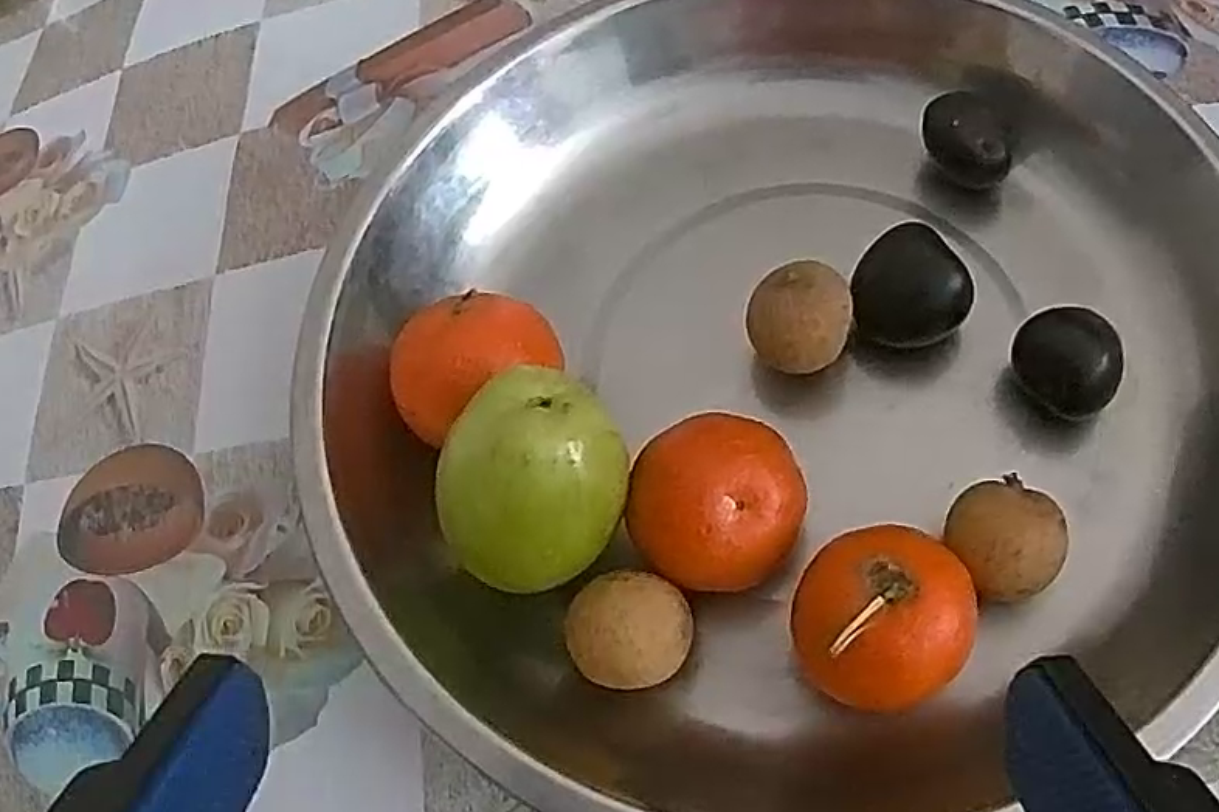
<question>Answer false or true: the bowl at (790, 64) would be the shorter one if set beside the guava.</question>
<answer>False</answer>
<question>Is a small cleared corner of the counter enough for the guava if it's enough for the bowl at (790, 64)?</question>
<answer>Yes</answer>
